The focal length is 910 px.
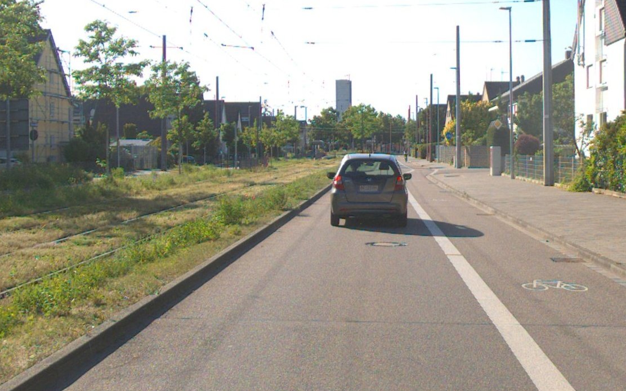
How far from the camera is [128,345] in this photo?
741 centimetres

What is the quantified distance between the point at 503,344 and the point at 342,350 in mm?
1335

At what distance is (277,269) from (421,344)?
5.05 metres

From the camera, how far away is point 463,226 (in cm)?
2005

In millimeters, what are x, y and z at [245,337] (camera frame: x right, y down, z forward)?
(-552, 1120, 7655)

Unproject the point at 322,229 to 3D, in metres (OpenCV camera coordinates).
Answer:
(0.21, 0.66, 18.75)

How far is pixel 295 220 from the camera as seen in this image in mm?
21414

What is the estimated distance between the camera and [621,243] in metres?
14.5

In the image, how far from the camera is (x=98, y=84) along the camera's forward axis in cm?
3571

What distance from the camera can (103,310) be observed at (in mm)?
8392

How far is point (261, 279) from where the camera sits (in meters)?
11.2

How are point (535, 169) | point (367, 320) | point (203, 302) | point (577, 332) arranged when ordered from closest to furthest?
point (577, 332) < point (367, 320) < point (203, 302) < point (535, 169)

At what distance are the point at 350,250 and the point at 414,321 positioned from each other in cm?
639

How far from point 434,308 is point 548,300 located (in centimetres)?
139

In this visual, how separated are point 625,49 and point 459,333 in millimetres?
40647

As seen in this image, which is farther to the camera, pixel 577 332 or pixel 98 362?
pixel 577 332

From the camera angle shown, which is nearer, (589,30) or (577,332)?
(577,332)

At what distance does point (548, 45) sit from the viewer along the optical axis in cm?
3742

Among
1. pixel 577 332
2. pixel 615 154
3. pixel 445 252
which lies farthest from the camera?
pixel 615 154

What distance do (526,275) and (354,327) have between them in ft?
14.1

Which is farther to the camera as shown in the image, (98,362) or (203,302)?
(203,302)

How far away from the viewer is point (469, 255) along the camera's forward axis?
551 inches

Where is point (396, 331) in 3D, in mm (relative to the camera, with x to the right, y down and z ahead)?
(731, 1135, 8008)
